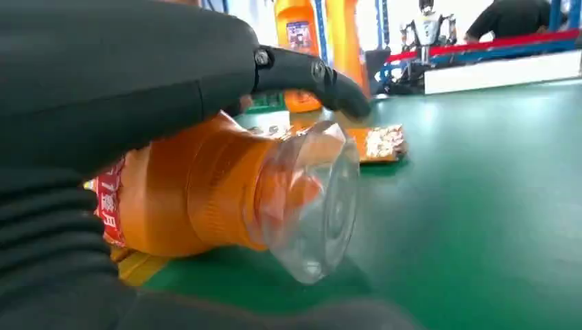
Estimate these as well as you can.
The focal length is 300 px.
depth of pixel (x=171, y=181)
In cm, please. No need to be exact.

approximately 14cm

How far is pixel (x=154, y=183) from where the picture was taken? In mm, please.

approximately 137mm

